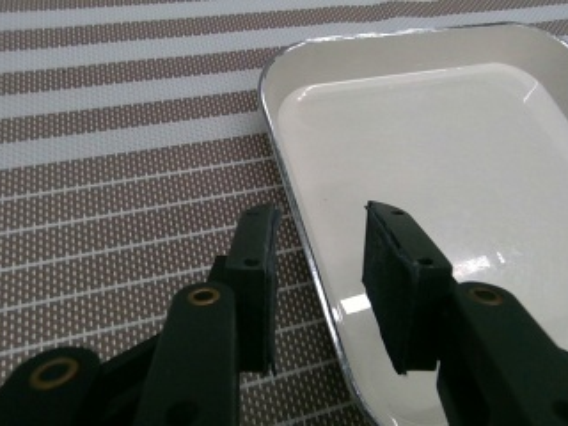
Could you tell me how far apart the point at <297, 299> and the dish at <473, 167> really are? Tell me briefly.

I get 0.093m.

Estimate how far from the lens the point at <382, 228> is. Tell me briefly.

0.081m.

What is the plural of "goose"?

Geese

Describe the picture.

A dark two-fingered gripper is held over the edge of a shiny white tray with a metallic-looking rim, which sits on a brown and white striped woven surface.

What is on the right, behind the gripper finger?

A white tray

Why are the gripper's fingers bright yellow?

The gripper's fingers aren't yellow; they are a dark, nearly black color.

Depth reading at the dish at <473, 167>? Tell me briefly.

Depth: 0.158m.

